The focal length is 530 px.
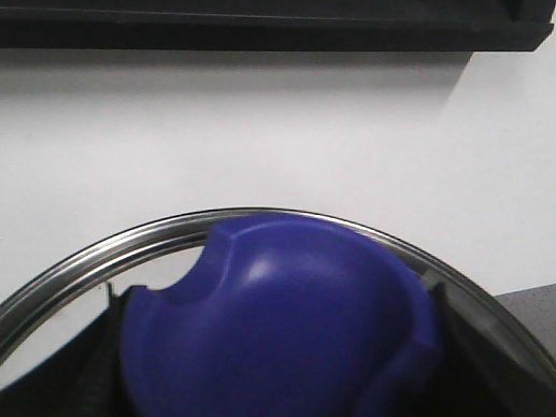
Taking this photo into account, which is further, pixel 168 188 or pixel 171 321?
pixel 168 188

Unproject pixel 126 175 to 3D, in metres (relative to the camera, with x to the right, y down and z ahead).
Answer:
(-0.113, -0.025, 0.396)

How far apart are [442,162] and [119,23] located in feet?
1.06

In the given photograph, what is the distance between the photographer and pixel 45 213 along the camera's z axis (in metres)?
0.39

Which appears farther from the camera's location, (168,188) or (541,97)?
(541,97)

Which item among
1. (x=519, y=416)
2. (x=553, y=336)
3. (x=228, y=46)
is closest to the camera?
(x=519, y=416)

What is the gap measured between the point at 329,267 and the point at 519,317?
0.56 meters

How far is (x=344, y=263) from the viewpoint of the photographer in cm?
11.6

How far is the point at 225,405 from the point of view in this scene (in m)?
0.10

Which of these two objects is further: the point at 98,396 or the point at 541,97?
the point at 541,97

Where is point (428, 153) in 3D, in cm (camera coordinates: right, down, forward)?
(13.9, -5.1, 48.6)

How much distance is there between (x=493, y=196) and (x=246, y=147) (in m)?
0.28

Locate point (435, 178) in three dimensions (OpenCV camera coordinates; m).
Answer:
(0.149, -0.028, 0.502)

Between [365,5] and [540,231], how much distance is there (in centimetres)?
37.4

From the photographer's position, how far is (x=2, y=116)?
1.150 feet

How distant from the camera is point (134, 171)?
39.7 centimetres

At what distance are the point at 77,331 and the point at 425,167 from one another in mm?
440

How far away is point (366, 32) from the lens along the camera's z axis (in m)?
0.35

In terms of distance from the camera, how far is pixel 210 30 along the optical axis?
31.1 cm

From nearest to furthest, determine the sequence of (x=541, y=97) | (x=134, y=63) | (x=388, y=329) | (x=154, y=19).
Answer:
(x=388, y=329) < (x=154, y=19) < (x=134, y=63) < (x=541, y=97)

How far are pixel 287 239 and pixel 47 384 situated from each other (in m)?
0.06

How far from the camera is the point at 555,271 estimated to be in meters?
0.65

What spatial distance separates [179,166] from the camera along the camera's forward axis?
40.7 cm
